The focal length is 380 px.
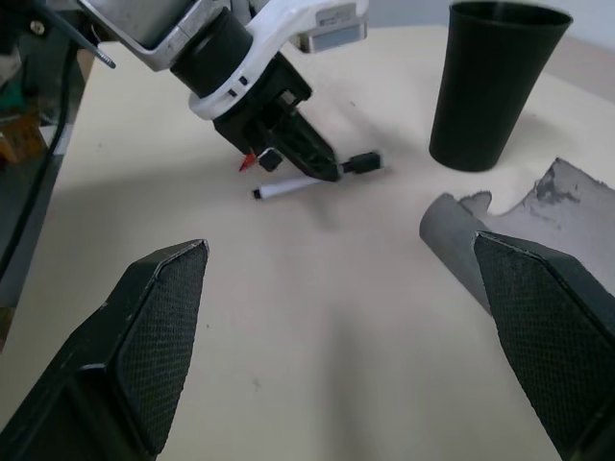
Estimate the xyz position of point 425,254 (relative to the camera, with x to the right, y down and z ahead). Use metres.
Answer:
(0.077, 0.016, 0.241)

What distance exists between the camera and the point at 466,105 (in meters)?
0.28

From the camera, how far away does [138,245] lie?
0.802 feet

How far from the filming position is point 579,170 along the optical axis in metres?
0.25

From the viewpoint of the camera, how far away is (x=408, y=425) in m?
0.16

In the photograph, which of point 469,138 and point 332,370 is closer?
point 332,370

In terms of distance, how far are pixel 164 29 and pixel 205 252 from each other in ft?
0.46

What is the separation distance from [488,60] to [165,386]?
0.906 feet

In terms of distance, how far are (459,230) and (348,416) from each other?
0.389 ft

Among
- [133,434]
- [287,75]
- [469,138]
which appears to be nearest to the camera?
[133,434]

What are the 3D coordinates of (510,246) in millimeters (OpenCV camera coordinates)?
(46, 4, 84)

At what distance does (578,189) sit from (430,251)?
108 mm

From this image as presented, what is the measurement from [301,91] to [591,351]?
21.1 centimetres

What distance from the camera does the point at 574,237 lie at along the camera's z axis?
251mm

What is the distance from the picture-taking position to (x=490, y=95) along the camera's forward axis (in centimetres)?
26.9

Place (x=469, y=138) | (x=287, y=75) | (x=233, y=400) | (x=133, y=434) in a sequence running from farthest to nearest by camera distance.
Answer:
(x=469, y=138) → (x=287, y=75) → (x=233, y=400) → (x=133, y=434)

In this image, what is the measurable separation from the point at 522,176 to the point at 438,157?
0.07m

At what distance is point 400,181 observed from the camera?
0.30 m

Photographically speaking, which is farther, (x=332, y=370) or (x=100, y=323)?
(x=332, y=370)

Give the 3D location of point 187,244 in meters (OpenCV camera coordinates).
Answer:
(-0.028, 0.003, 0.090)

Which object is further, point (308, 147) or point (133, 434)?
point (308, 147)

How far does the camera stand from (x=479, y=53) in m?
0.25

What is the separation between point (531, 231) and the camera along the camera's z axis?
0.26 metres
